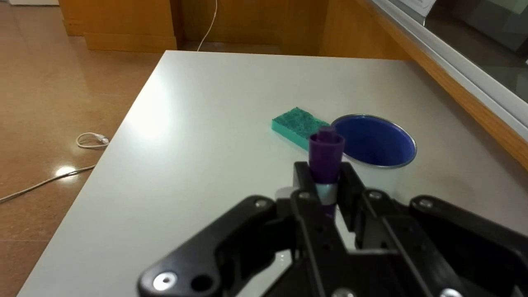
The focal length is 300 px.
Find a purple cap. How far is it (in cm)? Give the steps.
Position in the image: (327, 141)
Edge pixels: (325, 183), (327, 126)
Size in pixels = √((327 − 325)² + (183 − 126)²) = 57 px
Real size ≈ 3.0 cm
Depth = focal length × real size / size in pixels = 300 × 3.0 / 57 = 15.8 cm
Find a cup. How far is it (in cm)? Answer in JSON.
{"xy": [380, 145], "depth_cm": 40.2}
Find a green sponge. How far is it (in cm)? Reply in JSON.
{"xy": [295, 124], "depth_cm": 49.5}
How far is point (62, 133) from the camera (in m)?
1.693
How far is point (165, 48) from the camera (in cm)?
260.1
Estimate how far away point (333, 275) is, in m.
0.076
